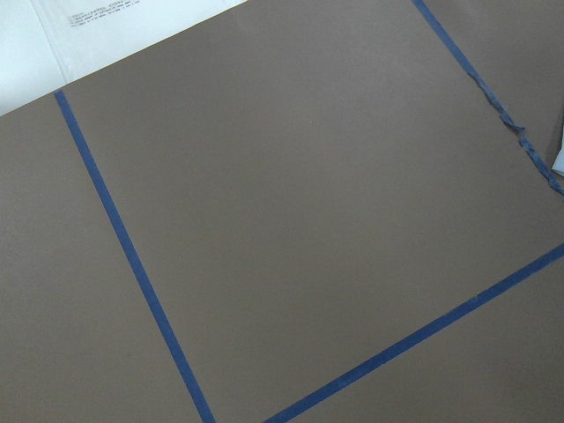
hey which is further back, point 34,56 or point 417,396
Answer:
Point 34,56
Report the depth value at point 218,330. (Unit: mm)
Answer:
381 millimetres
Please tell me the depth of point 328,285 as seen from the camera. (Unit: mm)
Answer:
390 millimetres
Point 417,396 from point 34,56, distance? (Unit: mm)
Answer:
636 millimetres
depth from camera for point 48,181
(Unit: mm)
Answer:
418 millimetres
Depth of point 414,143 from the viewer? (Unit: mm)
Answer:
424 millimetres
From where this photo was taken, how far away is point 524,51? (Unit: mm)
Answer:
449 millimetres
